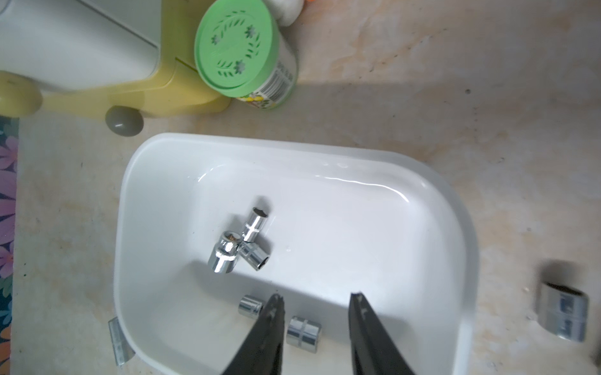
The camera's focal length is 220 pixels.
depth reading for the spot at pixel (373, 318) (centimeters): 6.8
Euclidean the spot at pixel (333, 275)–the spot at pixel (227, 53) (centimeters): 18.2
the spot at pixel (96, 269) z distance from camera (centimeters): 29.2
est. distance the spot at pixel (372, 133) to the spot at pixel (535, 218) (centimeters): 12.2
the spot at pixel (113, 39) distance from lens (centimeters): 12.4
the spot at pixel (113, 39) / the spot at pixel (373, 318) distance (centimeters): 18.2
